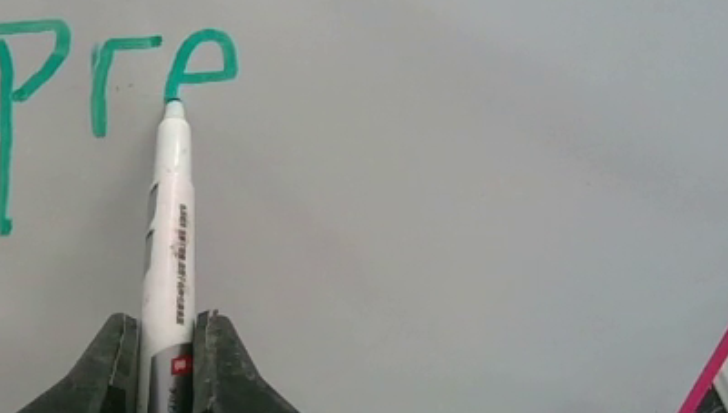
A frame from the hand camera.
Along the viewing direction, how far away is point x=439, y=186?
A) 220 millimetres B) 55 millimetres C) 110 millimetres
A
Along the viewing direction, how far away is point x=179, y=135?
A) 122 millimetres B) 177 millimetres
B
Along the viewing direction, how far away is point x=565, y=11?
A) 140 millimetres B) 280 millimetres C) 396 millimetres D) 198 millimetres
D
